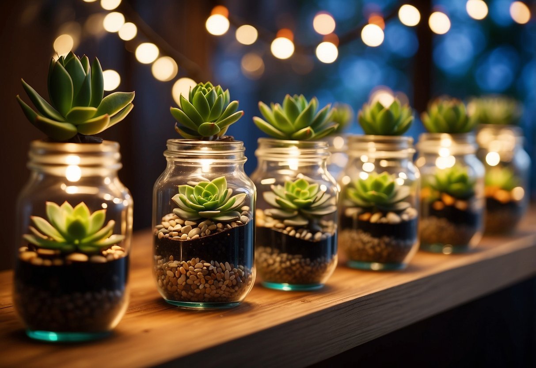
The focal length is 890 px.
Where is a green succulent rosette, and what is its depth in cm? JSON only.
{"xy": [75, 102], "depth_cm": 65.0}
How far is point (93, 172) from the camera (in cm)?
63.4
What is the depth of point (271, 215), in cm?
78.8
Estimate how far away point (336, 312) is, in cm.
73.2
